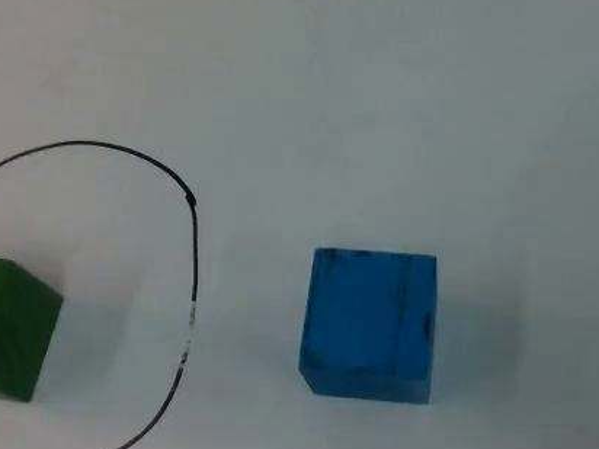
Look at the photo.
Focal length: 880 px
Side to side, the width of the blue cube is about 4.9 centimetres.
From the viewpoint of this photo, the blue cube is 33.3 centimetres away.
